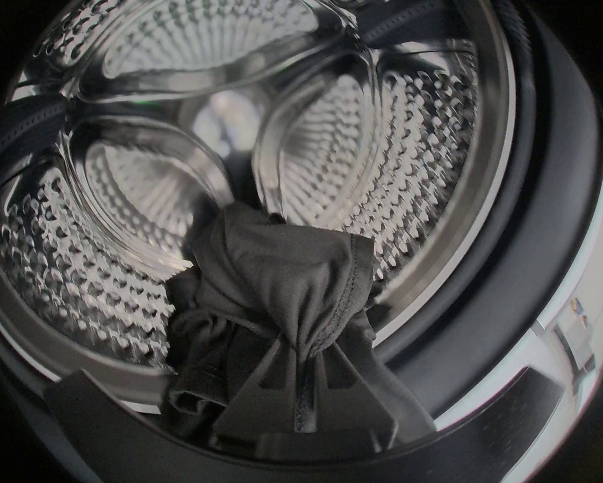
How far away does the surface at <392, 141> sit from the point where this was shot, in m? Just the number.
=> 0.214
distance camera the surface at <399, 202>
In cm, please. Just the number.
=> 22.1
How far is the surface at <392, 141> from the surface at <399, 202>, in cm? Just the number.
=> 10.0
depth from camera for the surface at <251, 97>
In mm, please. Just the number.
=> 140
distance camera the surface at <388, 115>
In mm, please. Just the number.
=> 198
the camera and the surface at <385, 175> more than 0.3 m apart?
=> Nope.
